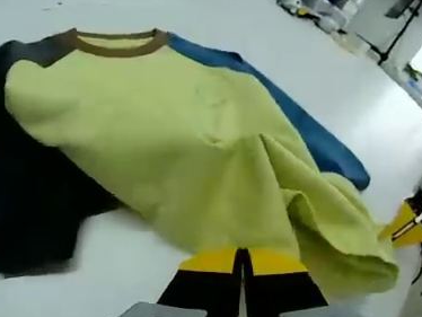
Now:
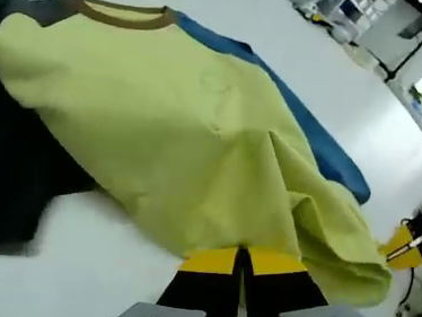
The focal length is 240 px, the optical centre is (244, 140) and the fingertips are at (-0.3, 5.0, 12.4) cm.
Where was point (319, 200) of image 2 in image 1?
[314, 196]
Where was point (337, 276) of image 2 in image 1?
[340, 268]
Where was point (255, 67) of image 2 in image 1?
[246, 75]
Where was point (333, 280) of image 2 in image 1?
[336, 271]
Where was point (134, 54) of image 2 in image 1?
[134, 81]
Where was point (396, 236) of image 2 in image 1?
[400, 214]
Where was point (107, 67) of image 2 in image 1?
[112, 97]
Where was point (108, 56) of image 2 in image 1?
[111, 87]
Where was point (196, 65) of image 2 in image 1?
[191, 83]
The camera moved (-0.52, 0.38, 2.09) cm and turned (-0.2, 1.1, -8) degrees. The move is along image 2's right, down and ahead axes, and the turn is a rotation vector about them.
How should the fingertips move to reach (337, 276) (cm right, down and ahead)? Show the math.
Match in image 1: (340, 268)
Lens distortion: too large to triangulate
Estimated depth ≈ 14.1 cm
Right of the camera ≈ 6.7 cm
Down from the camera ≈ 9.7 cm
From the fingertips = (right, down, depth) - fingertips = (6.7, 9.7, 14.1) - (-0.3, 5.0, 12.4) = (7.0, 4.7, 1.7) cm
Is that point where the fingertips would close? no
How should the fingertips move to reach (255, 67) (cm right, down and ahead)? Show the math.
Match in image 1: (246, 75)
Lens distortion: small
Corrected for the turn = (246, 75) rotated by (0.2, -1.1, 8) degrees = (250, 75)
Parallax in y = 75 - 67 = 8 px, too small to triangulate
Estimated depth ≈ 26.3 cm
Right of the camera ≈ 1.3 cm
Down from the camera ≈ -8.3 cm
From the fingertips = (right, down, depth) - fingertips = (1.3, -8.3, 26.3) - (-0.3, 5.0, 12.4) = (1.6, -13.3, 13.9) cm
Is that point where the fingertips would close? no
